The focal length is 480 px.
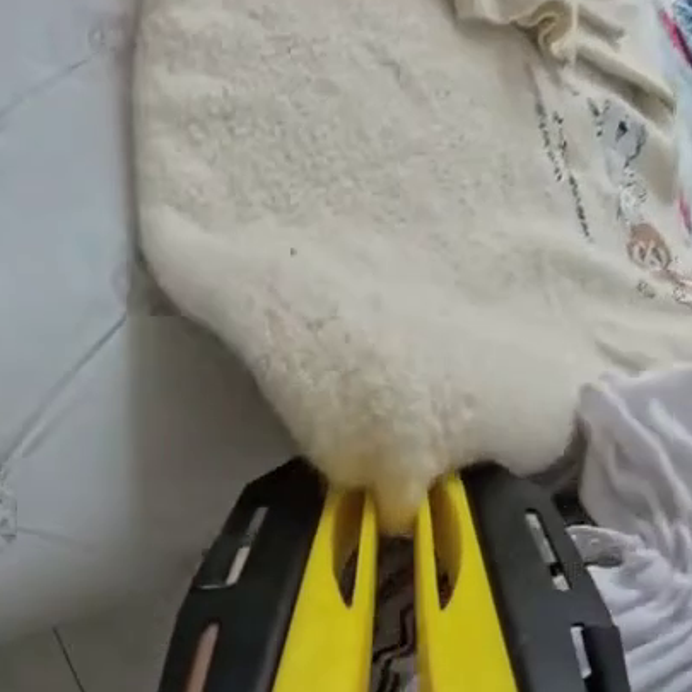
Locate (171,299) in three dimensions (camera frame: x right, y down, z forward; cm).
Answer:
(-7.8, -2.2, 21.1)

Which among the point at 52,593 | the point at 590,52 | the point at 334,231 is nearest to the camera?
the point at 52,593

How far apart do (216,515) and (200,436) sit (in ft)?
0.123

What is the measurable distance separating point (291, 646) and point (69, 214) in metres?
0.214

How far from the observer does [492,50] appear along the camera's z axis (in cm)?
36.5

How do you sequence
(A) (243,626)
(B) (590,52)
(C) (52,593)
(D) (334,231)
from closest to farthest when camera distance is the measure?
1. (A) (243,626)
2. (C) (52,593)
3. (D) (334,231)
4. (B) (590,52)

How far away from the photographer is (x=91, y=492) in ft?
0.614

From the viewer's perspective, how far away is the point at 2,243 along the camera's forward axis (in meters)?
0.189

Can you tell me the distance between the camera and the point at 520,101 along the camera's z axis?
37.1 centimetres

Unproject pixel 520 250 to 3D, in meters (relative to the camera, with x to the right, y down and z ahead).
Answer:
(0.123, -0.072, 0.333)

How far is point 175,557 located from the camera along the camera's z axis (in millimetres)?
206

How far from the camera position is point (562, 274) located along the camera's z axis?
35.3 cm

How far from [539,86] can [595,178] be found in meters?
0.101

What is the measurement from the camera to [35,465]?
0.178 m

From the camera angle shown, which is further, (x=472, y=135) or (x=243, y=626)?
(x=472, y=135)

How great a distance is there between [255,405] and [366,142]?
168 mm

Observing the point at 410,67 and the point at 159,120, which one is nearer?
the point at 159,120

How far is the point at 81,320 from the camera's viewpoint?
7.84 inches

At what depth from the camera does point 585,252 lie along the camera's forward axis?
37.6cm

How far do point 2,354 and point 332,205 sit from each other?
0.176 m

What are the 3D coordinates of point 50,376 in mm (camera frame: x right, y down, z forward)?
(-127, 8, 188)

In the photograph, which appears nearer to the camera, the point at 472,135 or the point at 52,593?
the point at 52,593

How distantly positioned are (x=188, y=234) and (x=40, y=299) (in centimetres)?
7.2
